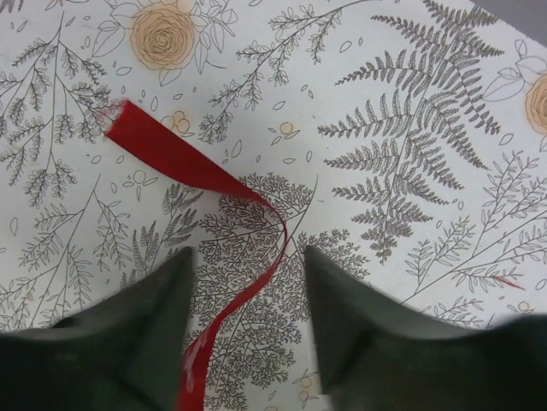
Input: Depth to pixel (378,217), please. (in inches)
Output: 8.9
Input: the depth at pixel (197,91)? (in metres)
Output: 0.221
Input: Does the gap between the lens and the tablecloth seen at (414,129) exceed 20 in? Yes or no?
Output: No.
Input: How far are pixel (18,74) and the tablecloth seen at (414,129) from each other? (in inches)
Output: 9.6
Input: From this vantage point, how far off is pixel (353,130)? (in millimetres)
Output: 223
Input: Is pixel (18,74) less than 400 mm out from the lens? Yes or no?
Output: Yes.
